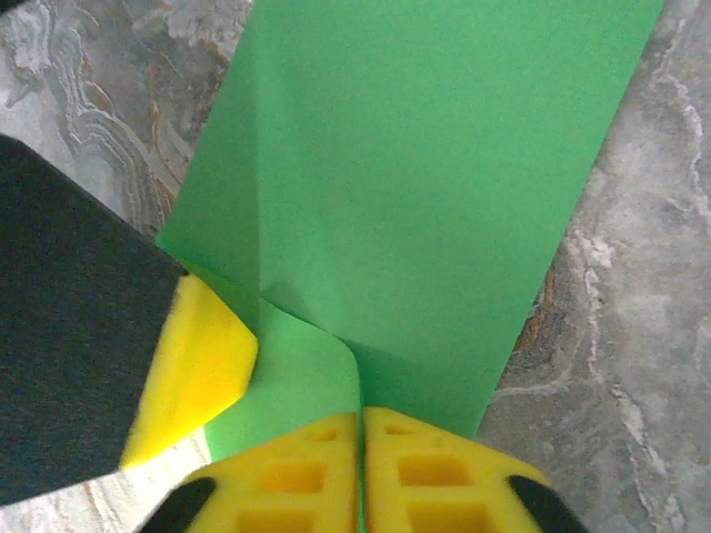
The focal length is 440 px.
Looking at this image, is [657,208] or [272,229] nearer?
[657,208]

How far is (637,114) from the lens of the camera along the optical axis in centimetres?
8.9

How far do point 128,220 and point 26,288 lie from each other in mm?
74

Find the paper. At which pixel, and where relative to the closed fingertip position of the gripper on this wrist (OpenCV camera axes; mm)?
(422, 167), offset (14, -59, 7)

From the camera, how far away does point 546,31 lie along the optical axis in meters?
0.09

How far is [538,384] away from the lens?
9.1 cm

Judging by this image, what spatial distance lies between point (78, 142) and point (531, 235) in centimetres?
14.1

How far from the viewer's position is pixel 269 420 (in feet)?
0.35

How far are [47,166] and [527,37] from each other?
9.6cm

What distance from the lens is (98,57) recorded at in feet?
0.46

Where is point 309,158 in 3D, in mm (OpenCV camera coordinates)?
(-12, -28, 110)

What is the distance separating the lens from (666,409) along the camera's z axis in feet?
0.27

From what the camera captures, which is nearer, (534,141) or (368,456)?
(368,456)

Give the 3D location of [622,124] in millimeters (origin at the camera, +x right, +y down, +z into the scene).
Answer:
(55, -30, 90)

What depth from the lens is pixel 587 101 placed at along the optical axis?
9.1 centimetres

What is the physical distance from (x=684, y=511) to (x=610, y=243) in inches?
2.05

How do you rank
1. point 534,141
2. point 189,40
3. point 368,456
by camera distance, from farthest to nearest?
point 189,40
point 534,141
point 368,456

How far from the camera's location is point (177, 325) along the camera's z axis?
0.08 m
